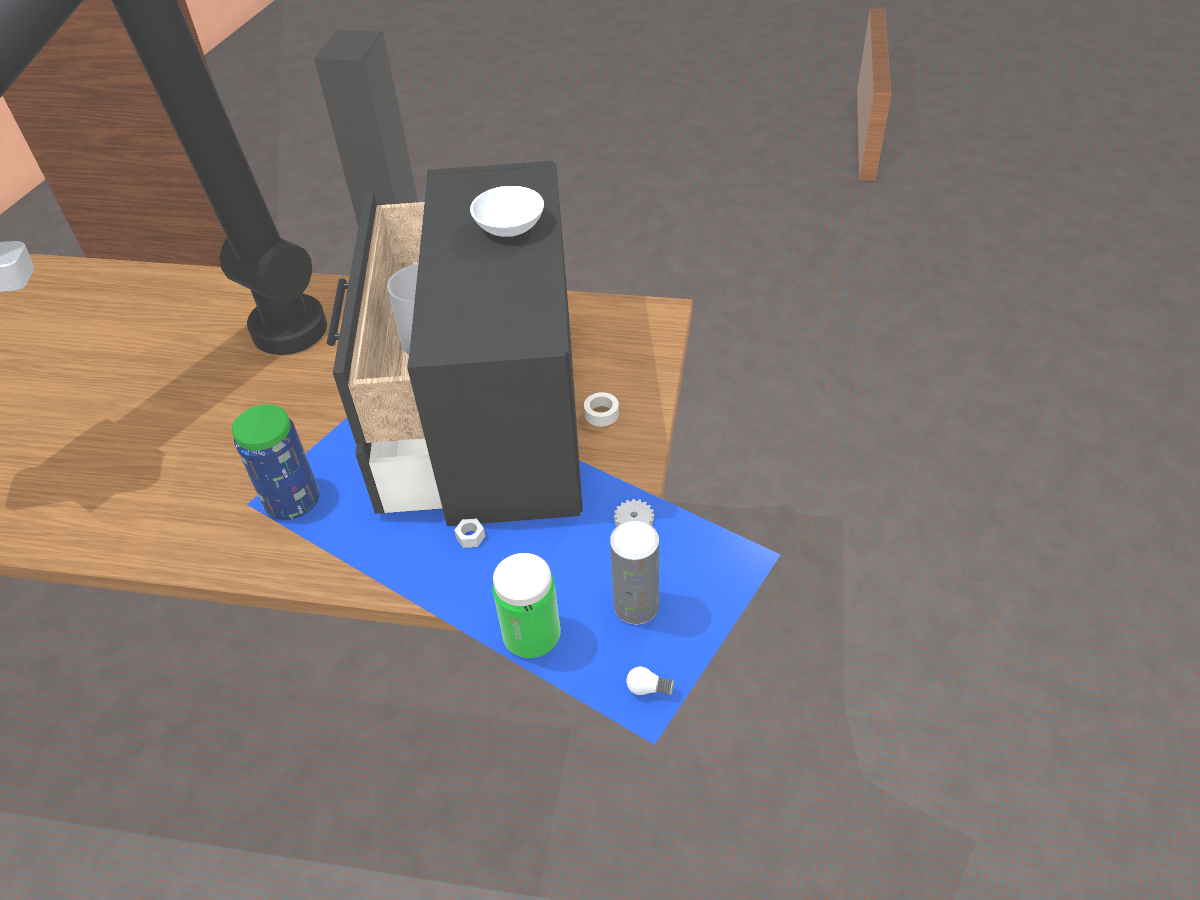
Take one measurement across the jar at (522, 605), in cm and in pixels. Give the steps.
True span: about 6.4 cm
Edge pixels: (497, 609), (556, 601)
Span in pixels = sqrt((556 - 497)^2 + (609 - 601)^2) = 60 px
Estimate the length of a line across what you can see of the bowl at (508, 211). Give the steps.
True span: about 8.8 cm
Edge pixels: (470, 211), (541, 211)
Span in pixels = 541 - 470 = 71 px
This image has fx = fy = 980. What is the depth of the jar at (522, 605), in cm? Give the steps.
Distance = focal length * true span / span in pixels = 980 * 6.4 / 60 = 104.5 cm
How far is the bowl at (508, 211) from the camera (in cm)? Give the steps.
Distance = focal length * true span / span in pixels = 980 * 8.8 / 71 = 121.5 cm
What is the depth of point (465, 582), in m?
1.199
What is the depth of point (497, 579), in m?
1.054
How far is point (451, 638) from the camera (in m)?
2.070
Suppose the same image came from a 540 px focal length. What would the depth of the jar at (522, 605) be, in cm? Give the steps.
Distance = focal length * true span / span in pixels = 540 * 6.4 / 60 = 57.6 cm
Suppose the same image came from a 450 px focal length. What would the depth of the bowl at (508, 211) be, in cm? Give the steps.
Distance = focal length * true span / span in pixels = 450 * 8.8 / 71 = 55.8 cm
